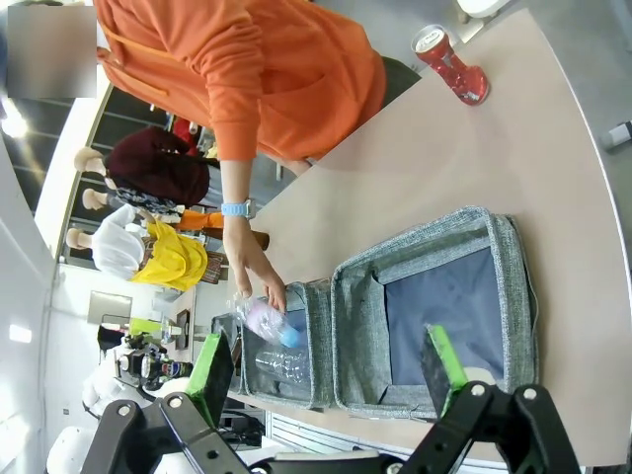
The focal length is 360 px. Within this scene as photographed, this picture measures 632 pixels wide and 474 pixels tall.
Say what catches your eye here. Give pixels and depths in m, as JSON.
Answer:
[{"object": "red can", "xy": [450, 60], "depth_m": 0.399}]

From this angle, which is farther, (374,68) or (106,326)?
(106,326)

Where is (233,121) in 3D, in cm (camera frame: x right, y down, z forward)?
(-14.2, -20.7, 57.3)

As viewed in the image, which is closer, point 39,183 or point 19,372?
point 19,372

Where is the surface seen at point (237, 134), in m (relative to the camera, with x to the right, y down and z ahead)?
(-0.136, -0.186, 0.579)

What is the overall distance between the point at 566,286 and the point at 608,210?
9.5cm

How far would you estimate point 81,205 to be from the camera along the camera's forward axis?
5.204m

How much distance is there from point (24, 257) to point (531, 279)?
4.708m

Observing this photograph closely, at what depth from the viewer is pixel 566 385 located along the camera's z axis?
0.292m

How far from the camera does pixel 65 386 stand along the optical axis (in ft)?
14.149

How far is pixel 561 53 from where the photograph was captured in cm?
107.3

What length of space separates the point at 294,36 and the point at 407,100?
24.9 cm

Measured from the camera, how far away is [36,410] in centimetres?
359.7

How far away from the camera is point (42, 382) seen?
4.074m

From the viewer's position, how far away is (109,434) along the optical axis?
7.8 centimetres

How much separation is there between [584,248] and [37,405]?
5988 millimetres

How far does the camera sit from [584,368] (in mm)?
280

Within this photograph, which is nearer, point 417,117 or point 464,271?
point 464,271
